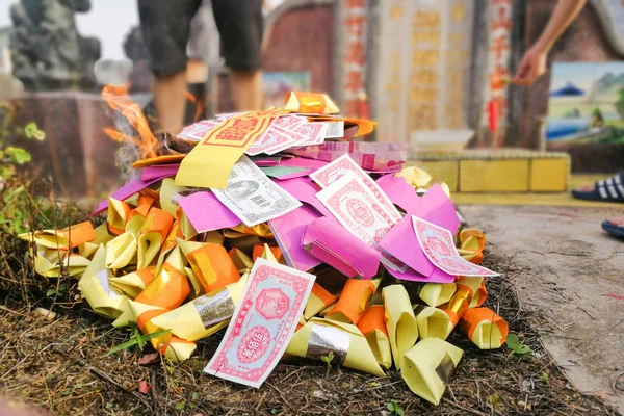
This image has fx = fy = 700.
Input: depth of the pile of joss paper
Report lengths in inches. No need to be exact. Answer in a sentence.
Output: From the lens, the pile of joss paper is about 35 in away.
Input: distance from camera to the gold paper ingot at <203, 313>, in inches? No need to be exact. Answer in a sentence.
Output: The gold paper ingot at <203, 313> has a depth from the camera of 33 in.
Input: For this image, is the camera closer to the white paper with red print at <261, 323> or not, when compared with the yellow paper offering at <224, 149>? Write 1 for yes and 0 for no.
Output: 1
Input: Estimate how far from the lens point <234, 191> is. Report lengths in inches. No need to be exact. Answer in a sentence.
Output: From the lens, point <234, 191> is about 37 in away.
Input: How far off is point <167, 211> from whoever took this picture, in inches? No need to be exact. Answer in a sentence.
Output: Looking through the camera, point <167, 211> is about 38 in away.
